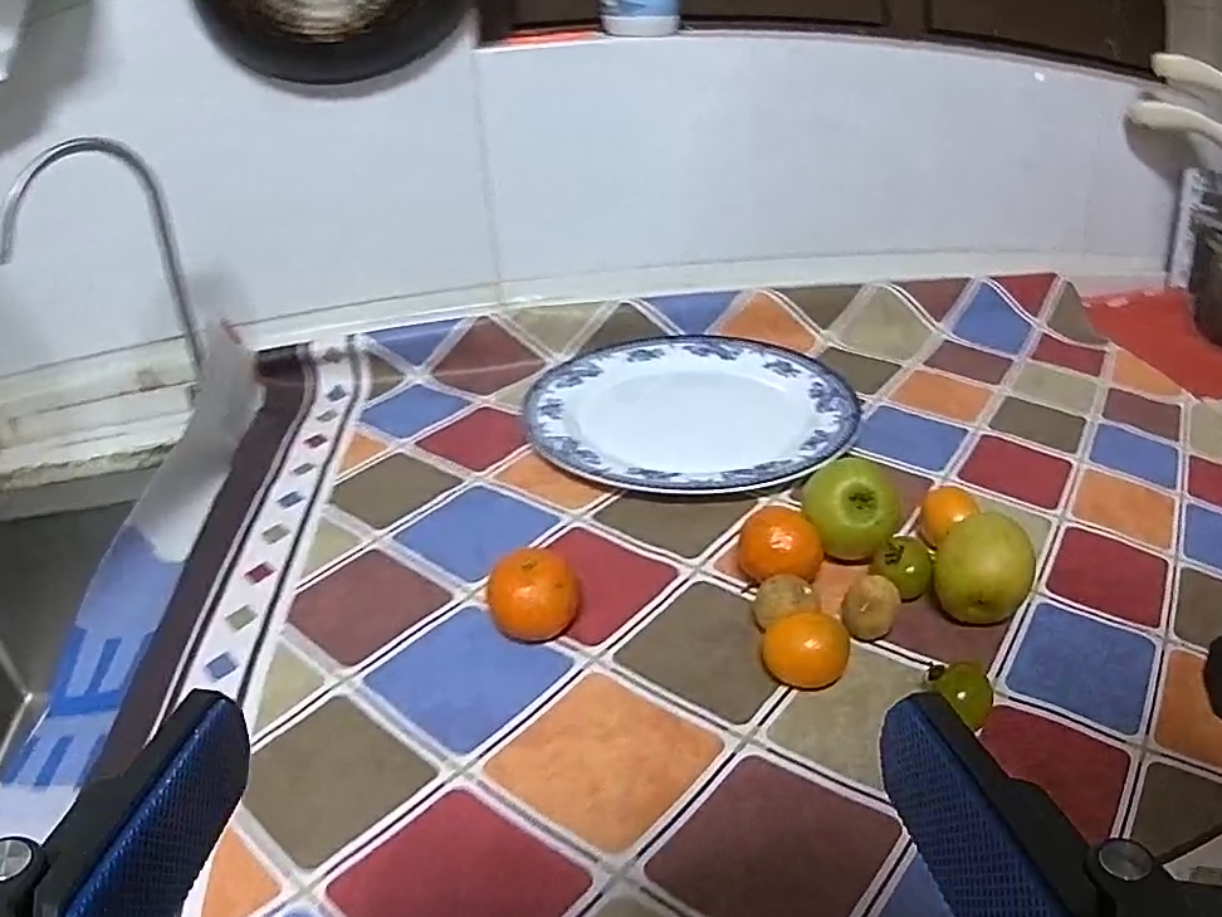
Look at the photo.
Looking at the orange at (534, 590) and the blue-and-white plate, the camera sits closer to the orange.
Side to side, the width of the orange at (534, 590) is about 40 millimeters.
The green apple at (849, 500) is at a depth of 350 millimeters.
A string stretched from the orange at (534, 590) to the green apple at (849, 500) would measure 154 millimeters.
